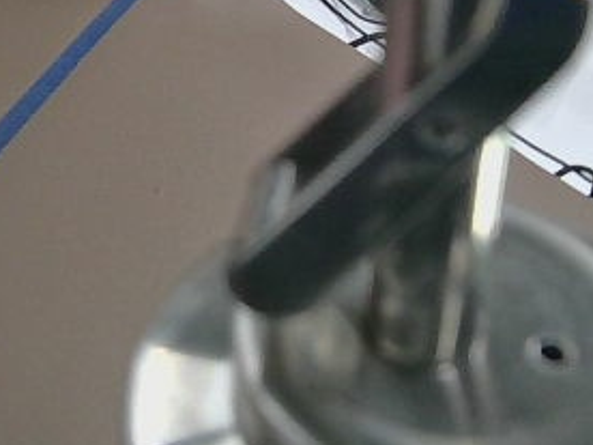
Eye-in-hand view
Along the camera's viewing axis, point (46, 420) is 38.0 centimeters out.
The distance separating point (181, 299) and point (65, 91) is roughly 34.4 centimeters.
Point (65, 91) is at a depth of 49.2 centimeters.
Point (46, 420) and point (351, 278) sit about 26.0 centimeters from each other.
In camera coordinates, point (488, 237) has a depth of 14.3 centimeters.
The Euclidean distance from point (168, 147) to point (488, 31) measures 39.7 centimeters.
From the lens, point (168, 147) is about 50.5 centimeters away.
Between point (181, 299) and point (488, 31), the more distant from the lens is point (181, 299).
